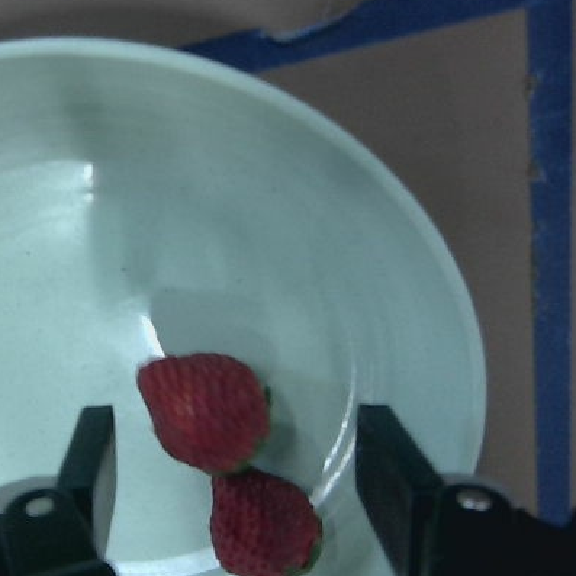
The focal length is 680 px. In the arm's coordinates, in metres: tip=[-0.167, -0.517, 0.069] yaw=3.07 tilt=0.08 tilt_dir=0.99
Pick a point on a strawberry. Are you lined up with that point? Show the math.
Strawberry: at (208, 404)
Where the gripper would land: (236, 371)
Error right in the image ≈ -0.007 m
Error up in the image ≈ -0.008 m
Image right, in the arm's axes = (cos(yaw), sin(yaw)) = (cos(3.07), sin(3.07)) = (-0.997, 0.072)
Image up, in the arm's axes = (-sin(yaw), cos(yaw)) = (-0.072, -0.997)
Move = error right × image right + error up × image up = -0.007 × (-0.997, 0.072) + (-0.008) × (-0.072, -0.997) = (0.008, 0.007) m
Target = tip + move = (-0.167, -0.517) + (0.008, 0.007) = (-0.159, -0.510) m
Distance to move = √(0.008² + 0.007²) = 0.011 m
Lined up (within 0.02 m)? 0.011 < 0.02, so yes
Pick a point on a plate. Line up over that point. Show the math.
Plate: at (21, 221)
Where the gripper would land: (236, 371)
Error right in the image ≈ -0.061 m
Error up in the image ≈ 0.044 m
Image right, in the arm's axes = (cos(yaw), sin(yaw)) = (cos(3.07), sin(3.07)) = (-0.997, 0.072)
Image up, in the arm's axes = (-sin(yaw), cos(yaw)) = (-0.072, -0.997)
Move = error right × image right + error up × image up = -0.061 × (-0.997, 0.072) + 0.044 × (-0.072, -0.997) = (0.058, -0.048) m
Target = tip + move = (-0.167, -0.517) + (0.058, -0.048) = (-0.109, -0.565) m
Distance to move = √(0.058² + (-0.048)²) = 0.075 m
Already lined up (within 0.02 m)? 0.075 ≥ 0.02, so no
